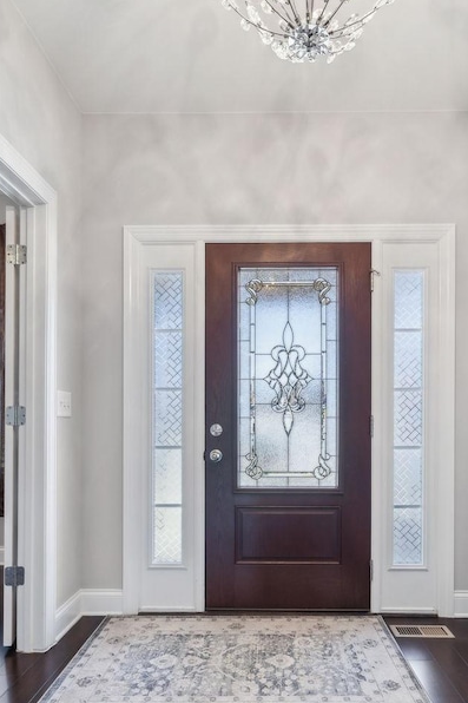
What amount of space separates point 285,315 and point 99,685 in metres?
2.07

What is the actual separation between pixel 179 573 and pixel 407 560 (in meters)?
1.27

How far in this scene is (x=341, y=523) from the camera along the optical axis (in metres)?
3.38

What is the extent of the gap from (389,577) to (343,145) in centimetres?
241

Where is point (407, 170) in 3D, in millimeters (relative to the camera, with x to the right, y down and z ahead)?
(964, -990, 3562)

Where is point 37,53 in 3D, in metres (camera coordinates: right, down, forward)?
(-0.89, -1.34, 3.08)

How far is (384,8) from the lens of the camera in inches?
109

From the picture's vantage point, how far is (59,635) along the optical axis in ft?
9.94

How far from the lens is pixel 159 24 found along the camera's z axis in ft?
9.53

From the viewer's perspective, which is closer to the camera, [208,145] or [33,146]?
[33,146]

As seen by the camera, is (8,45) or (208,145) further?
(208,145)

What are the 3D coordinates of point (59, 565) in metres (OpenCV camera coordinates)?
(-0.89, 1.09, 3.12)

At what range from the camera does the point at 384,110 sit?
3583 mm

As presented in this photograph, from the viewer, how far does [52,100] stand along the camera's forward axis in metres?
3.27

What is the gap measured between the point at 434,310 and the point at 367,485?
1037 millimetres

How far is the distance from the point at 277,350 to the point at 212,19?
5.19 feet

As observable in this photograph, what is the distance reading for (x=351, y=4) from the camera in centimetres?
278

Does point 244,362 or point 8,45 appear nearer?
point 8,45

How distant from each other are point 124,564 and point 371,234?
2288 mm

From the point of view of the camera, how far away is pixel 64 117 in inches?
136

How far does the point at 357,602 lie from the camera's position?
10.9 ft
